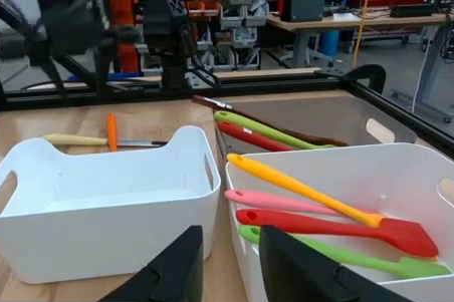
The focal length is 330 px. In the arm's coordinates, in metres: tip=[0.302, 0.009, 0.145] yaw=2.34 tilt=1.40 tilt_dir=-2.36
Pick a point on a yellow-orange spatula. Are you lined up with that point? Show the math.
Yellow-orange spatula: pixel (302, 189)
Spot straight below the gripper: below the picture
Gap right in the picture ≈ 0.076 m
Gap up in the picture ≈ 0.160 m
Picture right, in the arm's axes = (cos(yaw), sin(yaw)) = (cos(2.34), sin(2.34)) = (-0.696, 0.718)
Picture up, in the arm's axes = (-sin(yaw), cos(yaw)) = (-0.718, -0.696)
Move = gap right × picture right + gap up × picture up = 0.076 × (-0.696, 0.718) + 0.160 × (-0.718, -0.696) = (-0.168, -0.057) m
Goal = tip + move = (0.302, 0.009) + (-0.168, -0.057) = (0.134, -0.048) m
Distance to move = √((-0.168)² + (-0.057)²) = 0.177 m
Lined up (within 0.02 m)? 0.177 ≥ 0.02, so no
